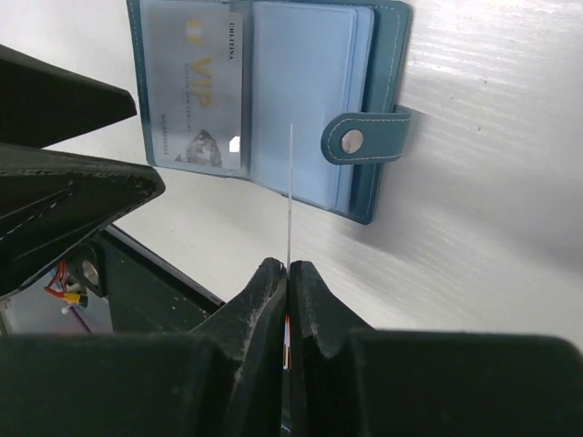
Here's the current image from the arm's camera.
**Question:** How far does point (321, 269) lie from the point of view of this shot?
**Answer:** Approximately 243 millimeters.

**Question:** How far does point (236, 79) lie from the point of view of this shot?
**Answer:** Approximately 215 millimeters.

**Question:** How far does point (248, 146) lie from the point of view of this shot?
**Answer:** Approximately 230 millimeters.

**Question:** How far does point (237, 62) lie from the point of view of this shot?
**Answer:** Approximately 211 millimeters.

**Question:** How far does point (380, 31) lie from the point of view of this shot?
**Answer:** Approximately 167 millimeters.

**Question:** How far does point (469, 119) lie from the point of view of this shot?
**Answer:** Approximately 164 millimeters.

